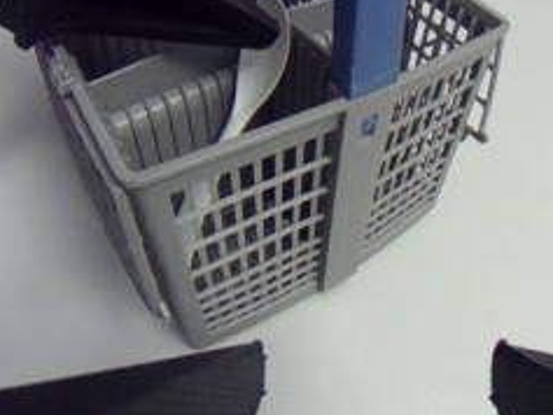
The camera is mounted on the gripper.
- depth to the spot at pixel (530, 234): 26 cm
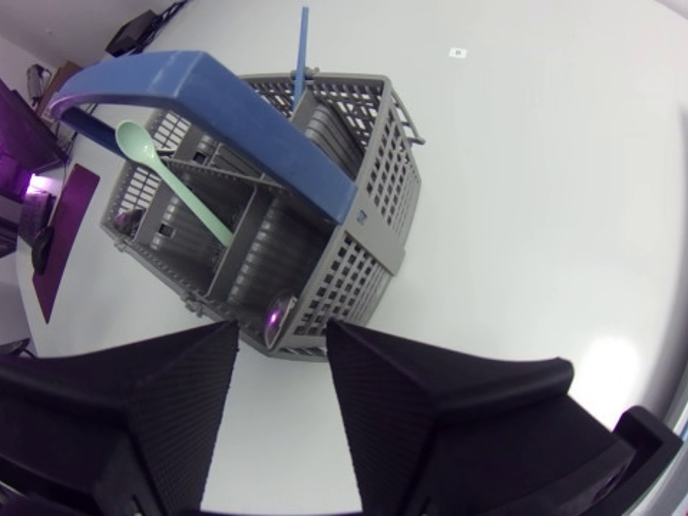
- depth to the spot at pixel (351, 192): 14 cm
